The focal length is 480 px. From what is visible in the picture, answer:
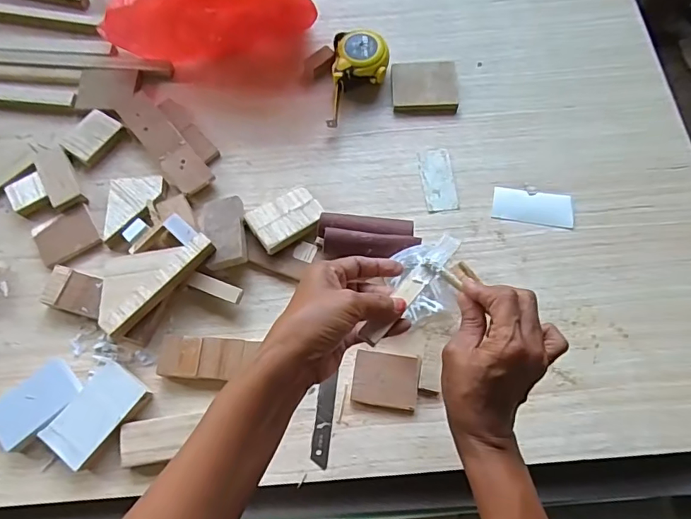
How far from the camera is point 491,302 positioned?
34.4cm

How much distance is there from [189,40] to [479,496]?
612 mm

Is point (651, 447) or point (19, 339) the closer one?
point (651, 447)

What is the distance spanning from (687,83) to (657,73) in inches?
46.26

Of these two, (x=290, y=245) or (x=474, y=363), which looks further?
(x=290, y=245)

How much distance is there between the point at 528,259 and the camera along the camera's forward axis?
0.529m

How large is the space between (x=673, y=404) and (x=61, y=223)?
0.674 m

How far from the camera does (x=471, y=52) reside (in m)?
0.631

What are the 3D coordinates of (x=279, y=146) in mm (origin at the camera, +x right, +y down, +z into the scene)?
(-82, -140, 593)

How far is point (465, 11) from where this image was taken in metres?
0.658

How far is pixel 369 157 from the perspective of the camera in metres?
0.583

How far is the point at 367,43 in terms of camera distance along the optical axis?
1.938ft

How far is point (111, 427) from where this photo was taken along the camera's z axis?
0.454m

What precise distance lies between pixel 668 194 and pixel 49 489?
0.713 m

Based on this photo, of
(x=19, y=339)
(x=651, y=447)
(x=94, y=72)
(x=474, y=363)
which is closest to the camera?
(x=474, y=363)

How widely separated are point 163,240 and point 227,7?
0.278 m

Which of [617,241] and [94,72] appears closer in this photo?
[617,241]

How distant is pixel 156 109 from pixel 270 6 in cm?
18.8

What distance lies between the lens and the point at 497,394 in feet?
1.080

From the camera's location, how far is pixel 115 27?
589mm

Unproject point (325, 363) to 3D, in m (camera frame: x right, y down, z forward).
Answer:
(-0.014, 0.071, 0.327)

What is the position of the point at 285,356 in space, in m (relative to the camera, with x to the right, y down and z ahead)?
(-0.039, 0.062, 0.307)

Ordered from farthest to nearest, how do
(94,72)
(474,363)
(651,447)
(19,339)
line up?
1. (94,72)
2. (19,339)
3. (651,447)
4. (474,363)
